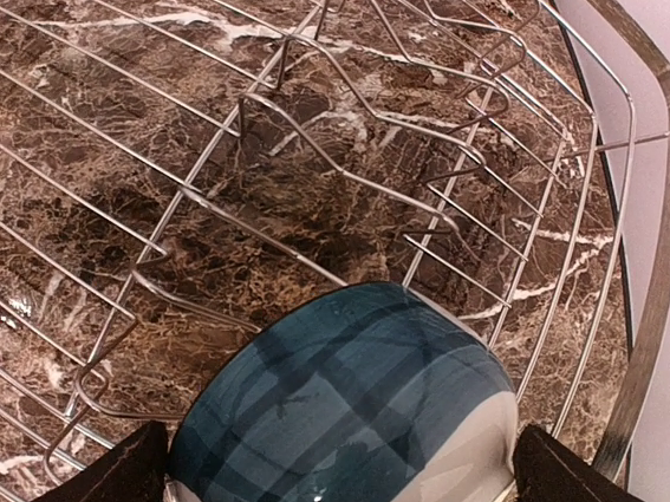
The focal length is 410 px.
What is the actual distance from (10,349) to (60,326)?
3.4 centimetres

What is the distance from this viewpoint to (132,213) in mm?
182

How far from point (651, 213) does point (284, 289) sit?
0.344m

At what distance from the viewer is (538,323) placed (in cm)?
24.0

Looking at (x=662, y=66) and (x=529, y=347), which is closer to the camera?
(x=662, y=66)

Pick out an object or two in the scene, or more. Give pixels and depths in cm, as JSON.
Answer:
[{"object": "blue-and-white bowl", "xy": [342, 414], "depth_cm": 6.8}]

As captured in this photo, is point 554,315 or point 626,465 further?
point 626,465

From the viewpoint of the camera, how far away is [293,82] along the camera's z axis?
21.1 cm

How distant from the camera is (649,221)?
0.304 metres

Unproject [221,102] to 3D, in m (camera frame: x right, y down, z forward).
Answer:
(-0.060, -0.079, 0.199)

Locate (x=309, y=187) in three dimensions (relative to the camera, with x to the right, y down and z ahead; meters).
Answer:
(-0.013, -0.033, 0.208)

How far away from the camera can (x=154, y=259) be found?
0.600 ft

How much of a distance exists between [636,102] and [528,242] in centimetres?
21.8

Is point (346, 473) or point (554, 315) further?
point (554, 315)

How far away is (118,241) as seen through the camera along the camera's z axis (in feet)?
0.586

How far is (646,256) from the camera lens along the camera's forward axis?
12.21 inches

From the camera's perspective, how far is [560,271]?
24.9 cm

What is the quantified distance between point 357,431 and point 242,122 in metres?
0.175
